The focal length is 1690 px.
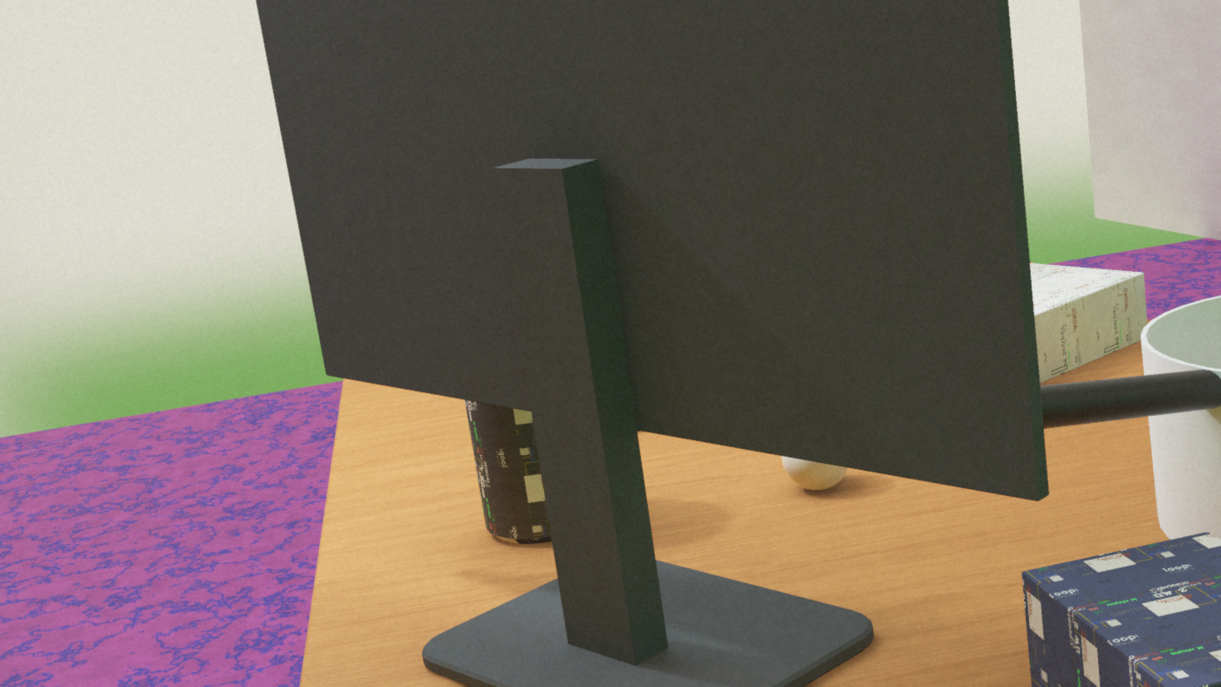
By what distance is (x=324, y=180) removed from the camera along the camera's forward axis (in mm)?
1051

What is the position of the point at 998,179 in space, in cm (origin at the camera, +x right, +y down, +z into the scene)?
(15.7, -6.7, 68.4)

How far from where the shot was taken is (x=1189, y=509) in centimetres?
96.4

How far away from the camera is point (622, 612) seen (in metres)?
0.901

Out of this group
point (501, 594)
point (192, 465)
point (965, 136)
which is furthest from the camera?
point (192, 465)

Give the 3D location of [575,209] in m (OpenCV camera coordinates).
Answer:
(-0.018, -0.067, 0.849)

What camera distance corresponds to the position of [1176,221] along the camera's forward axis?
19.541 ft

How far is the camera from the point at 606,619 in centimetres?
91.3

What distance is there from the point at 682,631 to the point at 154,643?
2846 mm

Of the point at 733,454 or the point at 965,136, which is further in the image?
the point at 733,454

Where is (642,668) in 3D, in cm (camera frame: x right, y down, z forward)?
(1.7, 17.3, 90.1)

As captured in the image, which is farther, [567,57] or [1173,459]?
[1173,459]

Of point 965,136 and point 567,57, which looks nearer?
point 965,136

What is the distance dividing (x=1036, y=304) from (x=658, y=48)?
0.630 m

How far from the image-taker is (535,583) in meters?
1.067

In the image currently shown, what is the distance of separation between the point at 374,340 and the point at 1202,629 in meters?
0.535

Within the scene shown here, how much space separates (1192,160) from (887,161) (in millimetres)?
5444

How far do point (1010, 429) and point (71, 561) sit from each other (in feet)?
12.456

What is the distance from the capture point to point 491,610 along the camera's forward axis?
1008 mm

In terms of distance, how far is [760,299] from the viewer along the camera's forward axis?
31.52 inches

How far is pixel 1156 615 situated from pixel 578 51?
38.4 cm

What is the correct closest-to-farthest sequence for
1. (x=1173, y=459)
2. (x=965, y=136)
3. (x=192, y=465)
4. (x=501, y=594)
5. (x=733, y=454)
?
1. (x=965, y=136)
2. (x=1173, y=459)
3. (x=501, y=594)
4. (x=733, y=454)
5. (x=192, y=465)

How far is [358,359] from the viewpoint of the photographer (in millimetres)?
1077
